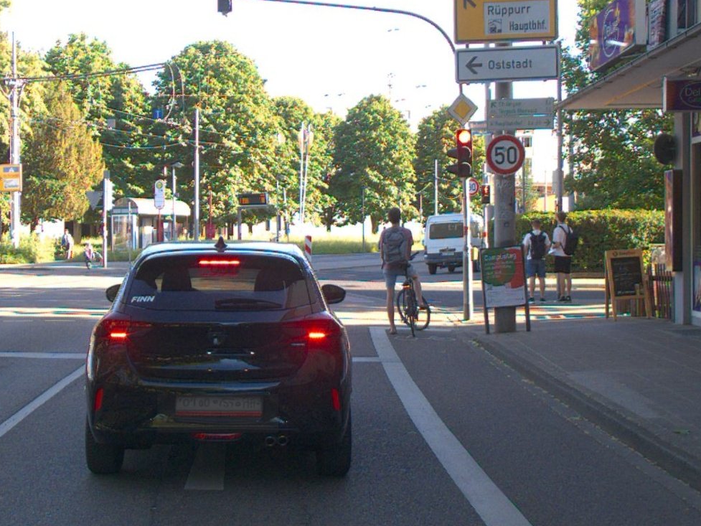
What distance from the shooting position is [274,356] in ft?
23.0

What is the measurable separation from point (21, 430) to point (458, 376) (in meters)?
5.33

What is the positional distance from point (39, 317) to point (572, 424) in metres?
12.6

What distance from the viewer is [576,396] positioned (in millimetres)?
10649

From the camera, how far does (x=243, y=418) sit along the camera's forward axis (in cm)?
682

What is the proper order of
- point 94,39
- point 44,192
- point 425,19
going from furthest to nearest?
point 94,39, point 44,192, point 425,19

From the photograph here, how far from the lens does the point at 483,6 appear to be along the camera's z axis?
1766 cm

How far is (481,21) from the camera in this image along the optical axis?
1767cm

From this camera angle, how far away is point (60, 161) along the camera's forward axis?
201ft

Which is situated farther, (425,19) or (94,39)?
(94,39)

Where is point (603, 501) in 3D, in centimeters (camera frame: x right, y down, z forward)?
(148, 134, 698)

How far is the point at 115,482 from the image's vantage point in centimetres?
688

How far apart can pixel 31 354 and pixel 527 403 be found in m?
6.43

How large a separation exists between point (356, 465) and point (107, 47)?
71836 millimetres

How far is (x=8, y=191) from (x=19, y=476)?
49.3 meters

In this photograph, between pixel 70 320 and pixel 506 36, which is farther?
pixel 70 320

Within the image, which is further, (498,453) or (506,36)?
(506,36)

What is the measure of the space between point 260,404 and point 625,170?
35.2 m

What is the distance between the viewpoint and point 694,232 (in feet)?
56.2

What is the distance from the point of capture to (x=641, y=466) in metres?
7.91

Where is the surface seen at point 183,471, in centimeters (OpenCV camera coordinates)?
(-105, 125, 727)

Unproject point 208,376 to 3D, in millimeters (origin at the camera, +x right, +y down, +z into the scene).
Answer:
(-845, 643, 6873)

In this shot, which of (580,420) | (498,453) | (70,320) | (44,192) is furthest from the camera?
(44,192)
